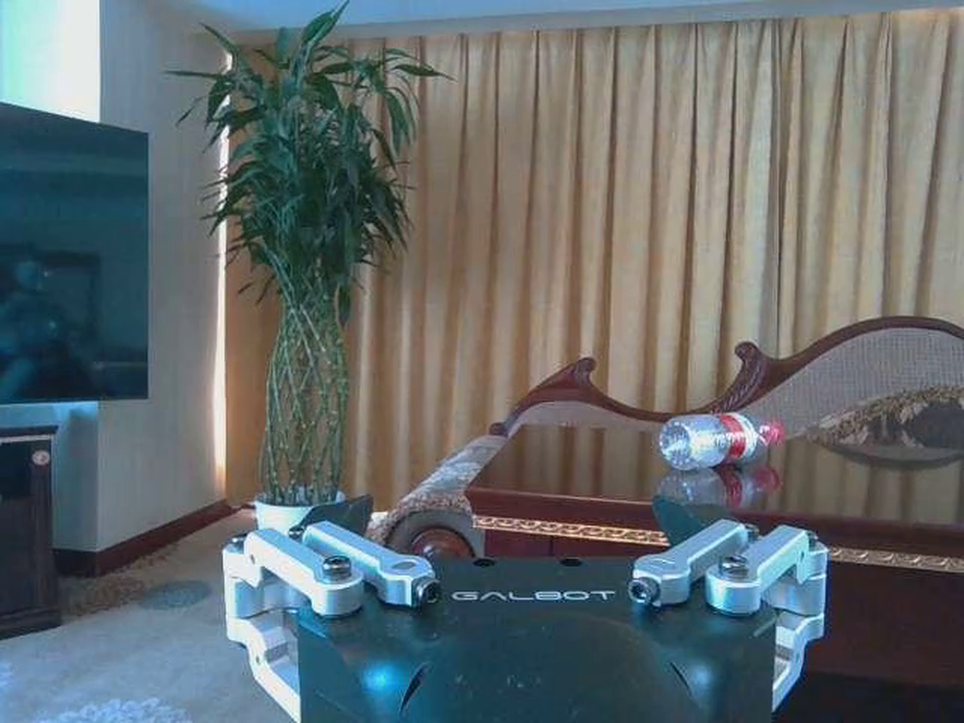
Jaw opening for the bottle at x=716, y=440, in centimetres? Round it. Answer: Probably around 6 cm.
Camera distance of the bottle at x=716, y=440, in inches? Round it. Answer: About 28 in.
